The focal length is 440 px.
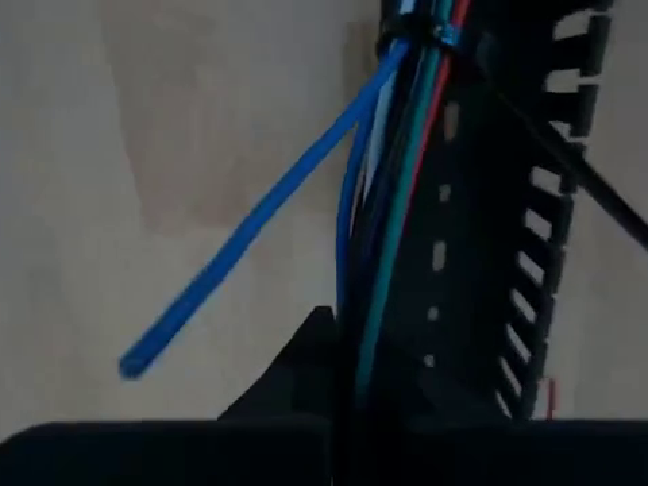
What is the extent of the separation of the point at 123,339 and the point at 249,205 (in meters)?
0.094

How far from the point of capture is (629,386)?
0.620 ft

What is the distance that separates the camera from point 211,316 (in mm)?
196

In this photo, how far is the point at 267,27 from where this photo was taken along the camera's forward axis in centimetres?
15.5

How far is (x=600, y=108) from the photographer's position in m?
0.157

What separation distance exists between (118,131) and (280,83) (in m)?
0.069

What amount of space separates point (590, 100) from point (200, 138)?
0.460ft

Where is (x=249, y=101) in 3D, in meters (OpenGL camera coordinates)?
(-0.029, 0.054, -0.165)

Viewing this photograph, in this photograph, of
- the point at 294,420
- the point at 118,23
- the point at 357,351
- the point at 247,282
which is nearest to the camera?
the point at 294,420

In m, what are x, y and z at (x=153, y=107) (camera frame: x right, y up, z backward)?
(-0.067, 0.053, -0.168)

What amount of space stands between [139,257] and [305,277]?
0.074 m

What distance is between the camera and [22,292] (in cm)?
20.1

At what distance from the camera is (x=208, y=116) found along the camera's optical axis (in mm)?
168

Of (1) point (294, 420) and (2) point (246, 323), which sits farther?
(2) point (246, 323)

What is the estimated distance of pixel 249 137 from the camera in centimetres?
16.9

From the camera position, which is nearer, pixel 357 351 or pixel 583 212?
pixel 357 351

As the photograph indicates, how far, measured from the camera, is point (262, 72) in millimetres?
161
